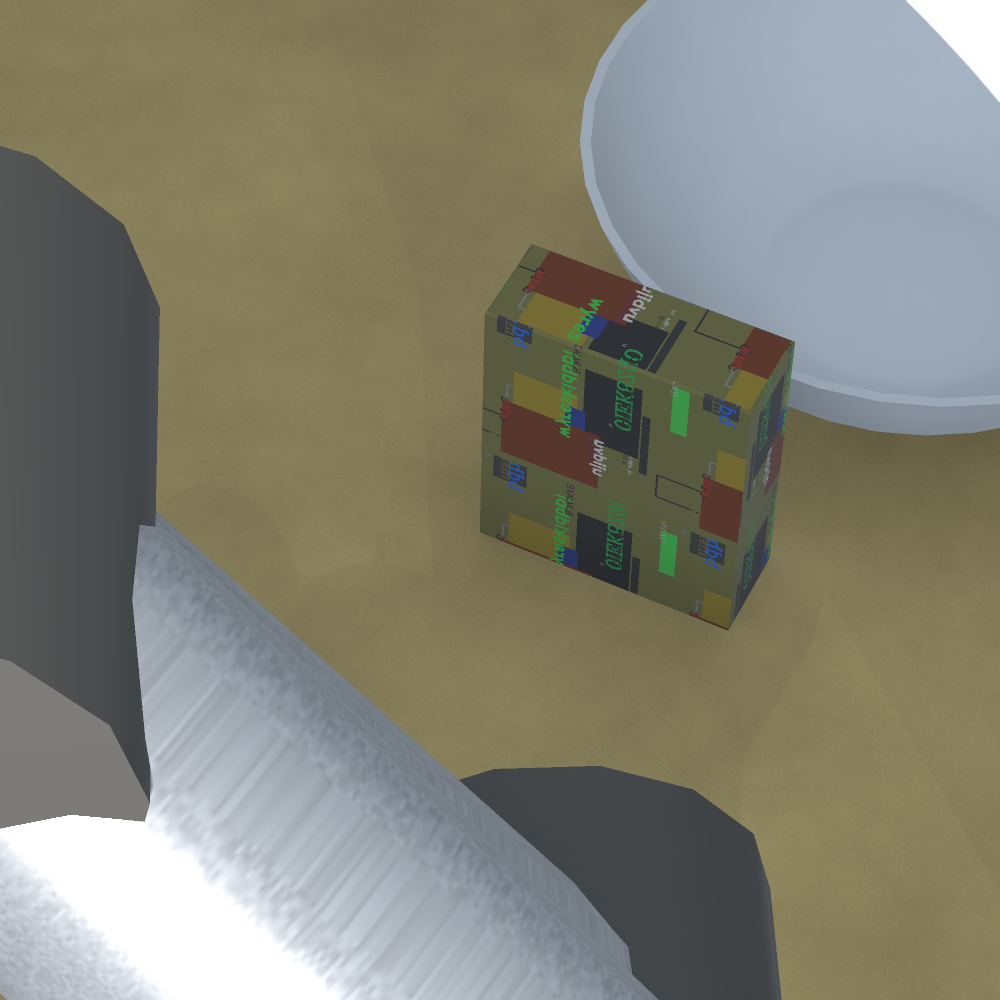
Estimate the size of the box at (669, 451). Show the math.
Actual size ~ 8.3 cm
Edges: (483, 382), (776, 491)
Apparent size = sqrt((776 - 483)**2 + (491 - 382)**2) = 313 px
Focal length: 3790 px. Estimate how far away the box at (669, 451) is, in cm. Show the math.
Depth = focal length * actual size / apparent size = 3790 * 8.3 / 313 = 100.5 cm
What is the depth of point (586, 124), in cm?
104.4
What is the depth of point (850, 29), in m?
1.11
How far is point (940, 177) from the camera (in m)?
1.11
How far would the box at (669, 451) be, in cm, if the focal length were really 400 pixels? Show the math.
Depth = focal length * actual size / apparent size = 400 * 8.3 / 313 = 10.6 cm
